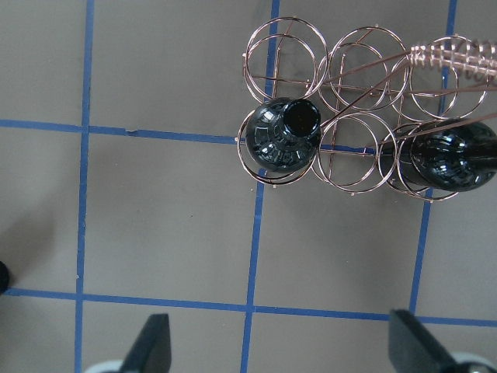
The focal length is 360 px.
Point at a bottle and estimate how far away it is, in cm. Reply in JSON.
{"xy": [283, 130], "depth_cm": 24.4}
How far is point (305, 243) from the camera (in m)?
0.513
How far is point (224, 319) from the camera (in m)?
0.523
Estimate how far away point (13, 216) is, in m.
0.498
